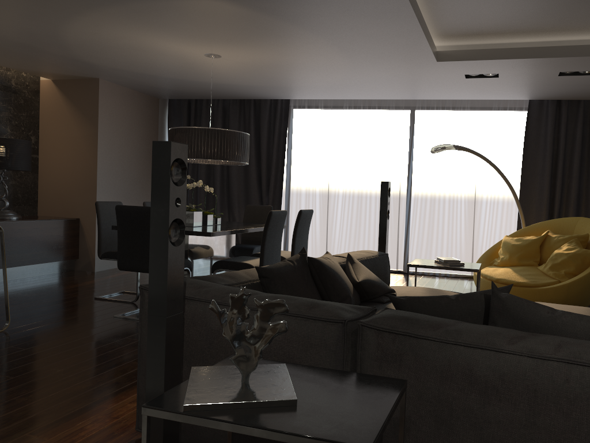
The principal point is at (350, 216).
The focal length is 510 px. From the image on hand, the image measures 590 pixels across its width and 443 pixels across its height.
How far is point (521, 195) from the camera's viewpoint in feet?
22.6

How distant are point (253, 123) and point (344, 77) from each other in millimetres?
2340

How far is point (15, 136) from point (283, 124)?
3.52 metres

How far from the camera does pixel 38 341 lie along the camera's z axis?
11.7 feet

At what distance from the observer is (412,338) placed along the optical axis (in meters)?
1.69

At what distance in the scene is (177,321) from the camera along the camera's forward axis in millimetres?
1738

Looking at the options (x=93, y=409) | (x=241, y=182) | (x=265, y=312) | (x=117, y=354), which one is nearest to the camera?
(x=265, y=312)

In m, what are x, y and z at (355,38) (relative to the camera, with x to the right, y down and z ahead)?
(0.04, -1.56, 4.43)

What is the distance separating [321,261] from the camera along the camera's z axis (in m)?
2.92

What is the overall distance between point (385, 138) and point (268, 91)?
1.87 metres

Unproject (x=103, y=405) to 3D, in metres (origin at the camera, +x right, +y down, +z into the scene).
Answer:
(-1.26, 0.96, 2.58)

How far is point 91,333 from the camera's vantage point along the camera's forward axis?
385cm

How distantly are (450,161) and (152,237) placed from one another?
20.4 feet

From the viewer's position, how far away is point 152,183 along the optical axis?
5.52 feet

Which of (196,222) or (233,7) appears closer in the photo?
(233,7)

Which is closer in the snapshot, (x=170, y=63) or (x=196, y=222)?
(x=196, y=222)

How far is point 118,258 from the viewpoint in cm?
432

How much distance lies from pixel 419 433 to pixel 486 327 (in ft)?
1.34

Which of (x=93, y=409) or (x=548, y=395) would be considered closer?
(x=548, y=395)

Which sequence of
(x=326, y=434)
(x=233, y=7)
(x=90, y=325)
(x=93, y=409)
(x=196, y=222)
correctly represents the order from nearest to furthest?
(x=326, y=434), (x=93, y=409), (x=233, y=7), (x=90, y=325), (x=196, y=222)

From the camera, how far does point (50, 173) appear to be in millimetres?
6771

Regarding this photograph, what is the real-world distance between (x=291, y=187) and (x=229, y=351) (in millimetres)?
6014

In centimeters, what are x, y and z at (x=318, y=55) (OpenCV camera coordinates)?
(-31, -159, 503)
